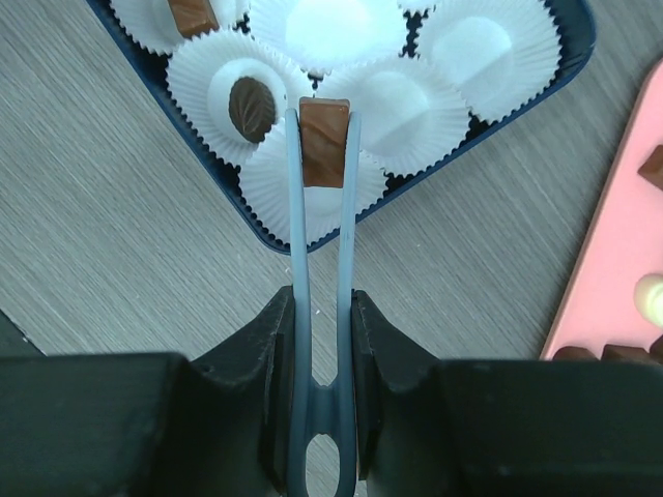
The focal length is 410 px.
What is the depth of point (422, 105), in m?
0.221
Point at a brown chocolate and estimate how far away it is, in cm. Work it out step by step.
Location: (323, 116)
Opposite edges: (320, 185), (325, 100)
Apparent size = √((325 - 320)² + (185 - 100)²) = 85 px
Real size ≈ 3.3 cm
Depth = focal length × real size / apparent size = 410 × 3.3 / 85 = 15.9 cm
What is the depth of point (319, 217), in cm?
23.4
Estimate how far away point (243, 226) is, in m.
0.256
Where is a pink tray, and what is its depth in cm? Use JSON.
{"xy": [623, 249], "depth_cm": 24.9}
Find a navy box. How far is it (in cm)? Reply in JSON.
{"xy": [574, 20], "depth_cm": 18.6}
